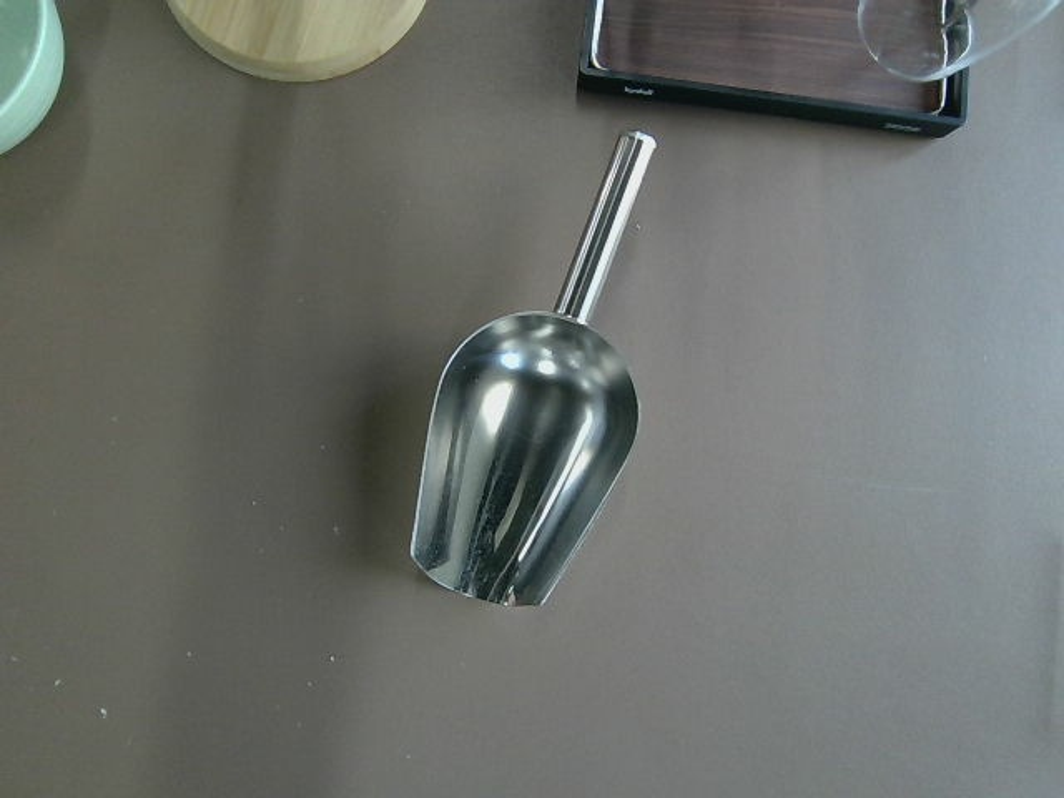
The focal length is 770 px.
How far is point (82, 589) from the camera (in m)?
0.381
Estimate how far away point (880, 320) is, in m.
0.416
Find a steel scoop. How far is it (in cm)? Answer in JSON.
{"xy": [524, 458], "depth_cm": 37.8}
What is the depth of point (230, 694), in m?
0.379
